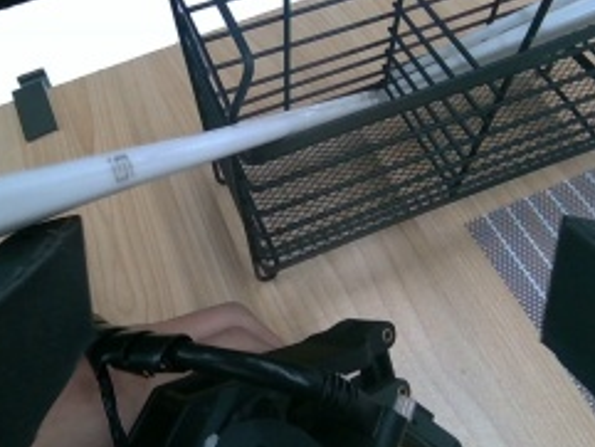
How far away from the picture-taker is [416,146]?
305mm

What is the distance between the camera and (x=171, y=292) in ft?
0.88

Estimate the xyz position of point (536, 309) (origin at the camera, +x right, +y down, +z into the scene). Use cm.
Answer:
(11.2, 4.1, 26.0)

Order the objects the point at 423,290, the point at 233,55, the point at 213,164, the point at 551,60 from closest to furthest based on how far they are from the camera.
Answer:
1. the point at 551,60
2. the point at 423,290
3. the point at 213,164
4. the point at 233,55

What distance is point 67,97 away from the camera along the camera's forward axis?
1.081 ft

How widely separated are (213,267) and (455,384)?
126 millimetres

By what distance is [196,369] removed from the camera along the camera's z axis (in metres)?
0.14

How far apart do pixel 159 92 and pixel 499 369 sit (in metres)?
0.24

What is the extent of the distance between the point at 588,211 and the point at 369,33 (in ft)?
0.55

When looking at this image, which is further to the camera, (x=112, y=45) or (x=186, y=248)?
(x=112, y=45)

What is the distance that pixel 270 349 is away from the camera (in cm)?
20.0

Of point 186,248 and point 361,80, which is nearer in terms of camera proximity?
point 186,248

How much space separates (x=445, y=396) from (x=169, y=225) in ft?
0.52

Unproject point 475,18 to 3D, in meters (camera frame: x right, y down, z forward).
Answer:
(0.115, -0.134, 0.352)

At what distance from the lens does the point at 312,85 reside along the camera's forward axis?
12.72 inches

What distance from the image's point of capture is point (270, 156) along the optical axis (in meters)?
0.16

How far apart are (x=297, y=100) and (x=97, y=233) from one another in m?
0.14

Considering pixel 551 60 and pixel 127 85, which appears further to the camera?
pixel 127 85

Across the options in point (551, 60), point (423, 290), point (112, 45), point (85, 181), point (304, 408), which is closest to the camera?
point (85, 181)

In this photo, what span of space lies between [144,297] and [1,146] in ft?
0.46

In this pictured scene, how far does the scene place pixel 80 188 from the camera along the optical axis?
0.252 ft

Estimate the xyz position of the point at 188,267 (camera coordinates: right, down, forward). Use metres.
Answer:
(-0.056, 0.023, 0.273)

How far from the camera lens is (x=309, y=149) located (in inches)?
12.06
